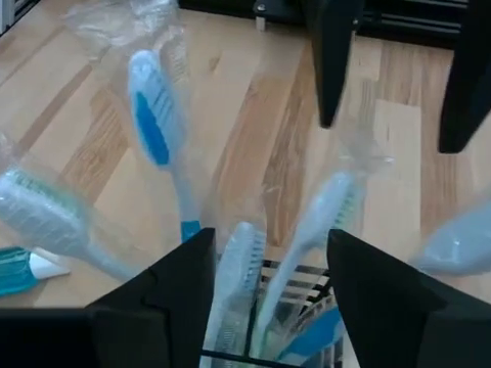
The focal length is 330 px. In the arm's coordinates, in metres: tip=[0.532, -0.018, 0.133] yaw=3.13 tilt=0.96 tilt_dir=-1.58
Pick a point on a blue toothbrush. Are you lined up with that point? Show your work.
Blue toothbrush: pixel (157, 110)
Going straight down, the gripper lands at: (267, 272)
Offset right in the picture ≈ -0.032 m
Offset up in the picture ≈ 0.017 m
Picture right, in the arm's axes = (cos(yaw), sin(yaw)) = (cos(3.13), sin(3.13)) = (-1.000, 0.012)
Picture up, in the arm's axes = (-sin(yaw), cos(yaw)) = (-0.012, -1.000)
Move = offset right × picture right + offset up × picture up = -0.032 × (-1.000, 0.012) + 0.017 × (-0.012, -1.000) = (0.032, -0.017) m
New position = tip + move = (0.532, -0.018) + (0.032, -0.017) = (0.564, -0.035) m
Length of the move = √(0.032² + (-0.017)²) = 0.036 m
Lined up (within 0.02 m)? 0.036 ≥ 0.02, so no
